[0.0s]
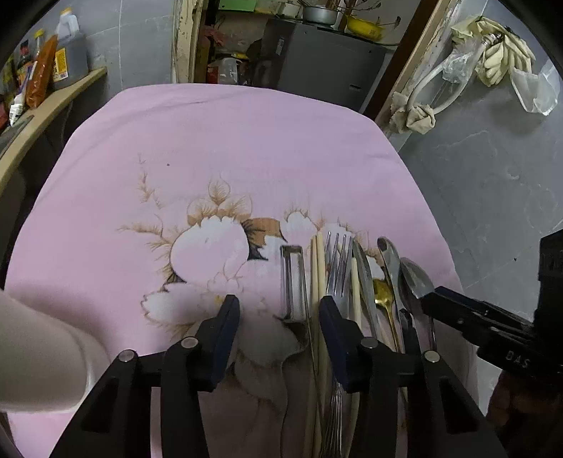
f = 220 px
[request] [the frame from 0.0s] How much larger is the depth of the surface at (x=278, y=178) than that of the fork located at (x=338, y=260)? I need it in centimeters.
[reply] approx. 3.1 cm
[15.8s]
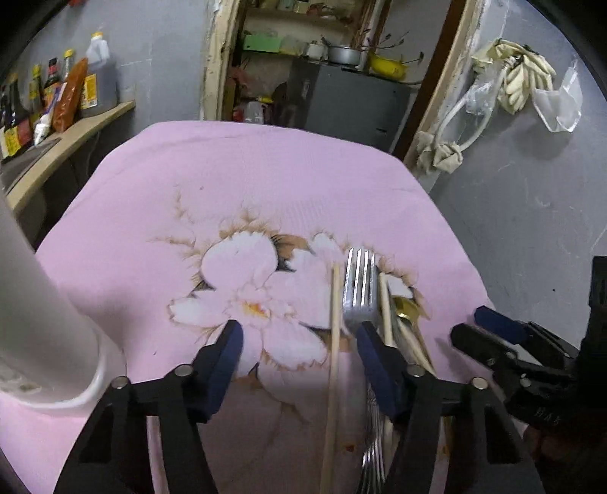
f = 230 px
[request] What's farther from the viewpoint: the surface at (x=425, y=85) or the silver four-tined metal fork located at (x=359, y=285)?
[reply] the surface at (x=425, y=85)
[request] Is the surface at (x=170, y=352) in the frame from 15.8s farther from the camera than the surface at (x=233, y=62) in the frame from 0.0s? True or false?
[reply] false
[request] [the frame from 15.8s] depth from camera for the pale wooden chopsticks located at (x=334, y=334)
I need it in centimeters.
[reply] approx. 13.6 cm
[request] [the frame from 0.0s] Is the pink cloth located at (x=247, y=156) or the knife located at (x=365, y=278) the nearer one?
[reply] the knife
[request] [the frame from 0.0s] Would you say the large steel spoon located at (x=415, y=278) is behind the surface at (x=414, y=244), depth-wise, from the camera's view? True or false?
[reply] false
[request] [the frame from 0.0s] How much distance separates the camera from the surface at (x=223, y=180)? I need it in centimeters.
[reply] approx. 17.1 cm
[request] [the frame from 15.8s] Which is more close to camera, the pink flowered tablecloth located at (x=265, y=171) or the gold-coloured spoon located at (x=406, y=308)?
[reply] the gold-coloured spoon
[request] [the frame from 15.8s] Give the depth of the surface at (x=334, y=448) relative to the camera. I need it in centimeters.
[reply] approx. 9.1 cm
